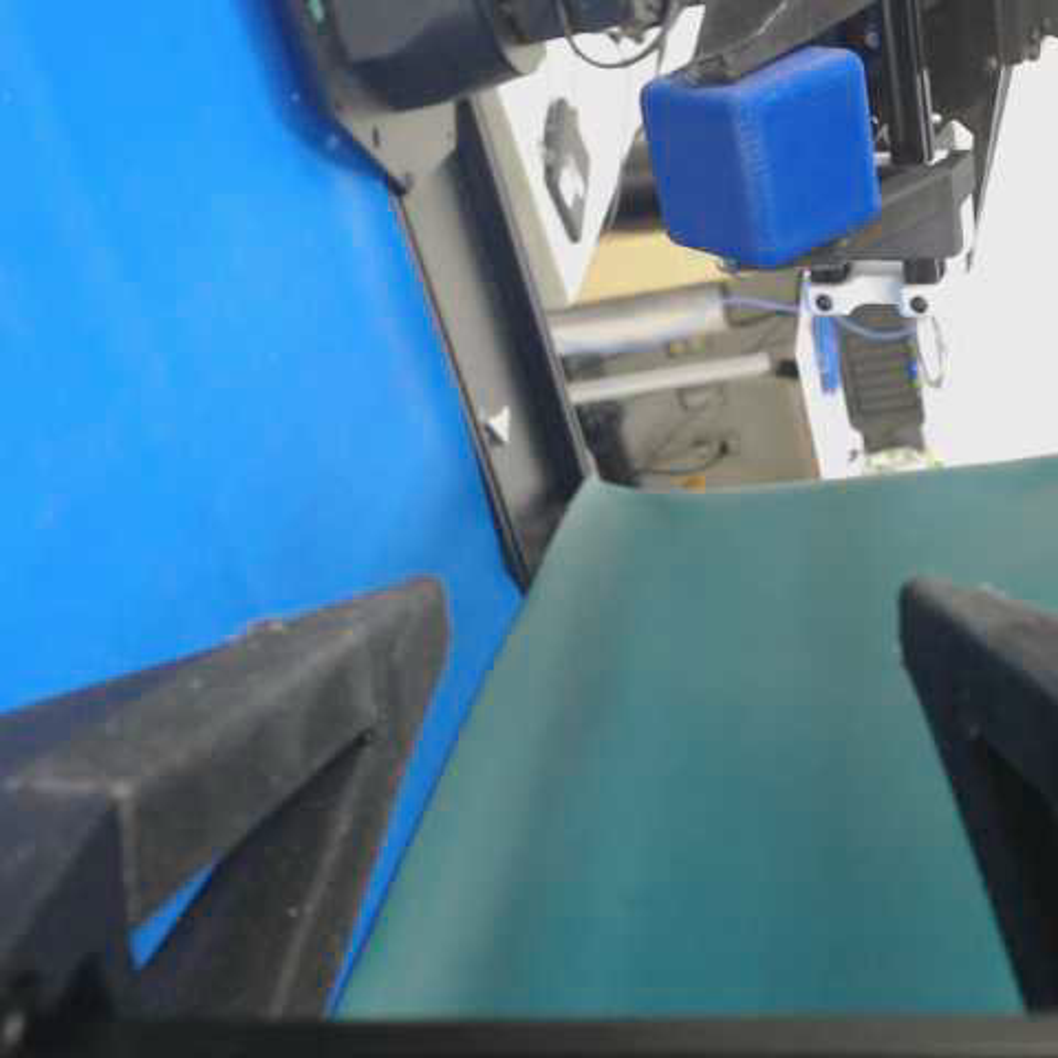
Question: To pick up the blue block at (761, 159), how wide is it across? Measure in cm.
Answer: About 5.1 cm, judging by the image.

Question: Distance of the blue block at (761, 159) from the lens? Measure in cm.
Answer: The camera is 31.3 cm from the blue block at (761, 159).

